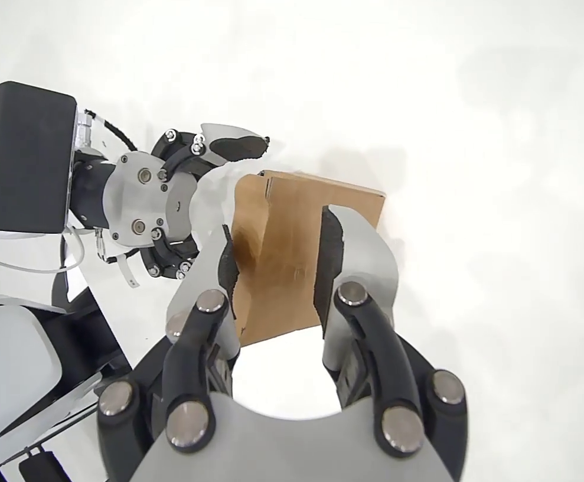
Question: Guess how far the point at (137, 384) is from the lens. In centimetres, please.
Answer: Looks like 7.5 cm.

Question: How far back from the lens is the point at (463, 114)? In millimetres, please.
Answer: I'd estimate 209 mm.

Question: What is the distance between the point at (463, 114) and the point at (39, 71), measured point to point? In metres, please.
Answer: Around 0.502 m, point to point.

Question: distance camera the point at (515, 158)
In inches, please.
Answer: 8.0 in, roughly.

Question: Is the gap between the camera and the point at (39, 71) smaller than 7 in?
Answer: no

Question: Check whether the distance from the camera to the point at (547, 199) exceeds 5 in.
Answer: yes

